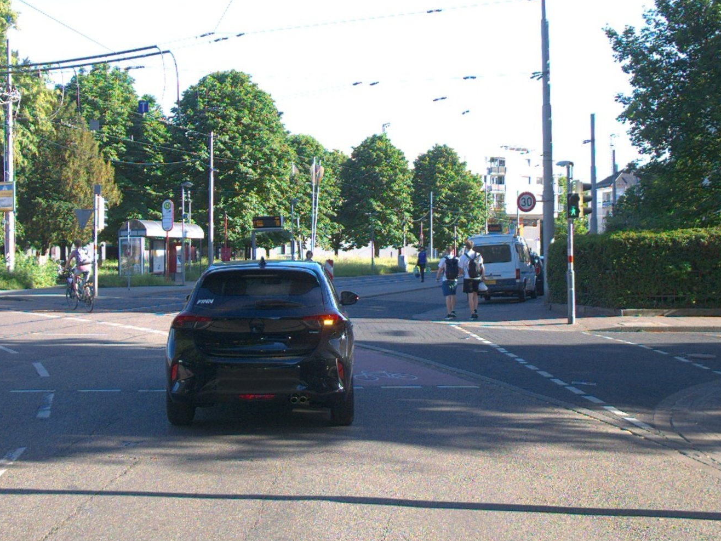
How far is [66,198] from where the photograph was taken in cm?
4613

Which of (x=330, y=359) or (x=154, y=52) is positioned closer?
(x=330, y=359)

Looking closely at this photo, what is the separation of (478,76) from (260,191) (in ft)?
123

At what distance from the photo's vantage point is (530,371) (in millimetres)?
11854

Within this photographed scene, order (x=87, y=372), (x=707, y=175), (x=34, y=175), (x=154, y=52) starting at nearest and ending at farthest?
(x=87, y=372)
(x=154, y=52)
(x=707, y=175)
(x=34, y=175)

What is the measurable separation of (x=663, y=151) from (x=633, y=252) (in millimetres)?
5465

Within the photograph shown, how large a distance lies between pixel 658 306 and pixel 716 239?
6.79 ft

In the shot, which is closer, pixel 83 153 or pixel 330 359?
pixel 330 359

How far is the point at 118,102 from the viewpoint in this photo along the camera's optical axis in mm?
57266

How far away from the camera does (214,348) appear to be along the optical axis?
24.9 feet

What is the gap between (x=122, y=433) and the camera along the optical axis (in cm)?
749

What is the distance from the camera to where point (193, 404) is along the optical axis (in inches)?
289

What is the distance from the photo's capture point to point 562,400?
9.47m

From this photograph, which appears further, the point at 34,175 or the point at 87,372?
the point at 34,175

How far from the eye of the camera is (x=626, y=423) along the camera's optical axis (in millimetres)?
8338

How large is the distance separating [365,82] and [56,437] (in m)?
17.7

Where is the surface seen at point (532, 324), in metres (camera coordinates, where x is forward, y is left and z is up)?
(20.40, -3.92, -1.18)

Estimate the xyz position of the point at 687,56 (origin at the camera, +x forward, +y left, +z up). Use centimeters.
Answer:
(2779, -1016, 634)

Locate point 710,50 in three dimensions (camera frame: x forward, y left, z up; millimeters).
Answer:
(25422, -9933, 5967)

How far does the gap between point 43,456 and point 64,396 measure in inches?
110

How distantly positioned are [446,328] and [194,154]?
42.9m

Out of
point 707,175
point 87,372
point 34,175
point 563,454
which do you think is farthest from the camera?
point 34,175

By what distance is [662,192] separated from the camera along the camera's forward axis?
1082 inches
